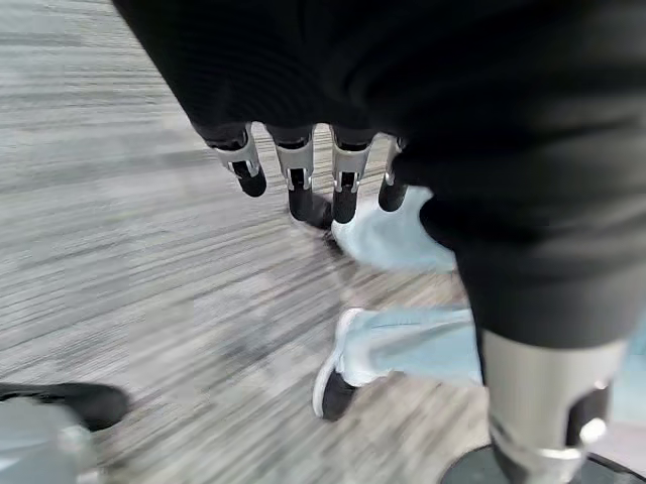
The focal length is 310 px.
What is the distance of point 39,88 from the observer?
46.5cm

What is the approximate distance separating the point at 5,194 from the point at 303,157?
0.523 m

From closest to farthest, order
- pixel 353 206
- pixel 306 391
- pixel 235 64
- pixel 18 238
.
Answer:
pixel 235 64 → pixel 353 206 → pixel 18 238 → pixel 306 391

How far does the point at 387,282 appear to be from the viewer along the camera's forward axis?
82.3cm

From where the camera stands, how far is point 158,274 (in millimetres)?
520

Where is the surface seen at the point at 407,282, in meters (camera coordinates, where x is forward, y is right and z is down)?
(0.871, 0.212, 0.064)

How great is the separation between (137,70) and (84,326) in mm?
432

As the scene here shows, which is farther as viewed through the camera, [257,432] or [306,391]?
[306,391]

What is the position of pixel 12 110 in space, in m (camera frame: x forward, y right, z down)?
(0.444, -0.453, -0.213)

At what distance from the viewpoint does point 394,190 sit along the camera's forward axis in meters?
0.136

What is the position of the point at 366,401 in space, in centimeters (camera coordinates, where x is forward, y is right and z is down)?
(73.0, 8.3, 32.8)

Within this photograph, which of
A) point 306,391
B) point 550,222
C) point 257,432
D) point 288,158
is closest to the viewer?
point 550,222

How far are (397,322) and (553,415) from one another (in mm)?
550

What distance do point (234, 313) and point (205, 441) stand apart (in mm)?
212

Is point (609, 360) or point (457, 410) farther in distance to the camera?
point (457, 410)

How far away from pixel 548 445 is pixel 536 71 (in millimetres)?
72

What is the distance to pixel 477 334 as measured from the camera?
7.1 centimetres

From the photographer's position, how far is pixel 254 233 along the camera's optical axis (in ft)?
2.044

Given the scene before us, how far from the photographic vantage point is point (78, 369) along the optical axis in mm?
446

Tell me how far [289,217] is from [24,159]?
1.364 feet

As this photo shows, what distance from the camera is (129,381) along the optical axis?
18.83 inches

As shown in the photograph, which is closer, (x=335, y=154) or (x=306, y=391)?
(x=335, y=154)

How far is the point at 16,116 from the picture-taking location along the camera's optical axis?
446mm
